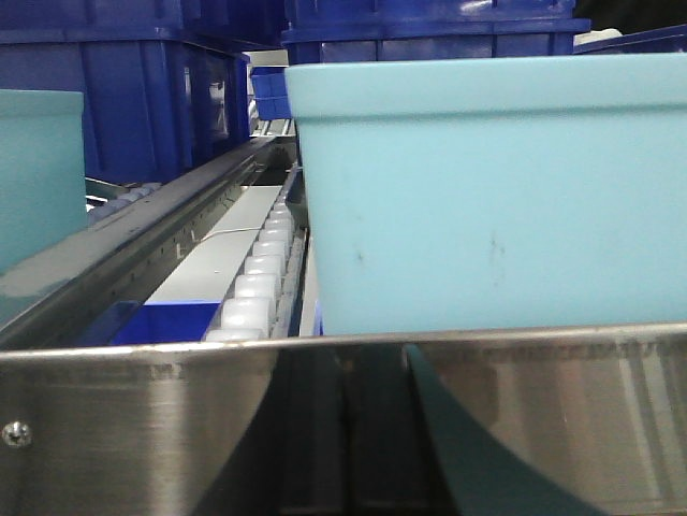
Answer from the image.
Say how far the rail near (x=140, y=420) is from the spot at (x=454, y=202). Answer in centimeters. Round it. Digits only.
15
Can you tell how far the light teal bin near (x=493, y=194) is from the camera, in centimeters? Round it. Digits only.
21
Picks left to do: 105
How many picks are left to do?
105 picks
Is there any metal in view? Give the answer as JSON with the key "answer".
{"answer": "yes"}
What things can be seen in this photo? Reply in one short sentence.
There are pale teal bins, dark blue bins, metal rails and a row of white rollers.
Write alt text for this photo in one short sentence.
Plastic bins in pale teal and dark blue stand around a metal rack with white rollers.
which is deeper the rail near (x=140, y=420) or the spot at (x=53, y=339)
spot at (x=53, y=339)
